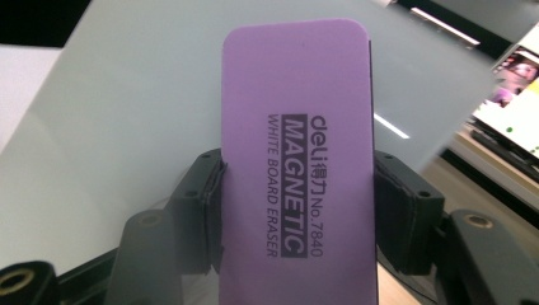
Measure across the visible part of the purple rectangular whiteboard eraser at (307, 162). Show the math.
Actual size ~ 4.6 cm
Endpoints: (225, 162), (373, 162)
Size in the image = 373 - 225 = 148 px
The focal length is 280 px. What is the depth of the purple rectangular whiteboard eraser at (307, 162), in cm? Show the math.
Distance = focal length * actual size / size in the image = 280 * 4.6 / 148 = 8.7 cm
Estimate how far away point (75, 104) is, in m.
0.179
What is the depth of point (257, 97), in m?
0.089
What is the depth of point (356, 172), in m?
0.083
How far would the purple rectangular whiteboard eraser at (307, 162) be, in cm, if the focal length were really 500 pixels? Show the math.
Distance = focal length * actual size / size in the image = 500 * 4.6 / 148 = 15.5 cm
